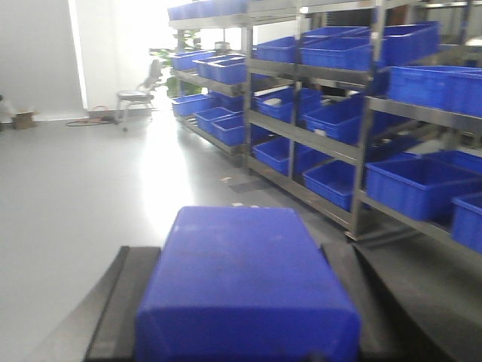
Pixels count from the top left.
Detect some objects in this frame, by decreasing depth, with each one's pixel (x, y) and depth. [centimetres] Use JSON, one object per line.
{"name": "blue plastic bin", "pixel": [230, 131], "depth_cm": 308.4}
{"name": "blue plastic bin", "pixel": [274, 153], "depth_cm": 295.5}
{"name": "blue plastic bin", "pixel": [310, 99], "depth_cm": 250.1}
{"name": "blue plastic bin", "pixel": [334, 181], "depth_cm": 243.5}
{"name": "blue plastic bin", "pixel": [341, 121], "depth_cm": 234.7}
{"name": "blue plastic bin", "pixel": [355, 53], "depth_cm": 186.5}
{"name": "blue plastic bin", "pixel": [427, 86], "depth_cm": 154.2}
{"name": "blue plastic bin", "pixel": [418, 188], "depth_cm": 151.1}
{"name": "blue plastic bin", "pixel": [463, 96], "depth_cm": 142.4}

